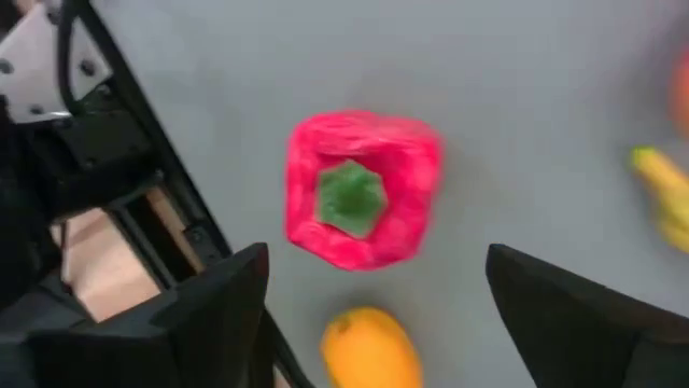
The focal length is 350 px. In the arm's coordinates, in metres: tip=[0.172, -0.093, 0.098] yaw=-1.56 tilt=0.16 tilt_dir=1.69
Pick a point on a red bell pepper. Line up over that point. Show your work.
Red bell pepper: at (361, 189)
Where the gripper would land: (385, 218)
Error right in the picture ≈ -0.011 m
Error up in the picture ≈ 0.011 m
Picture right, in the arm's axes = (cos(yaw), sin(yaw)) = (cos(-1.56), sin(-1.56)) = (0.011, -1.000)
Picture up, in the arm's axes = (-sin(yaw), cos(yaw)) = (1.000, 0.011)
Move = error right × picture right + error up × picture up = -0.011 × (0.011, -1.000) + 0.011 × (1.000, 0.011) = (0.011, 0.011) m
Target = tip + move = (0.172, -0.093) + (0.011, 0.011) = (0.183, -0.082) m
Distance to move = √(0.011² + 0.011²) = 0.016 m
Already lined up (within 0.02 m)? 0.016 < 0.02, so yes
